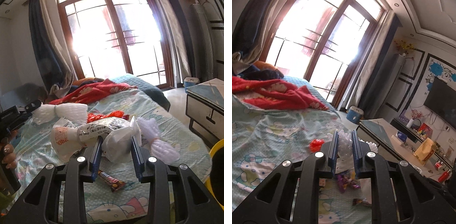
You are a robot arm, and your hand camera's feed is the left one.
> does the brown candy bar wrapper located at (112, 181) exceed 40 centimetres in distance from the camera
Write 1 for yes and 0 for no.
0
> Depth estimate for the spot at (102, 137), please. Reply in plain English.
The spot at (102, 137) lies at roughly 12.2 centimetres from the camera.
> The sheet located at (169, 124) — depth? Reply in plain English.
Along the camera's viewing axis, the sheet located at (169, 124) is 28.8 centimetres out.
> How far is the crumpled white printed plastic bag located at (101, 128) from the sheet located at (169, 124)? Reply in plain English.
Measured in 3D, the distance from the crumpled white printed plastic bag located at (101, 128) to the sheet located at (169, 124) is 24.8 centimetres.
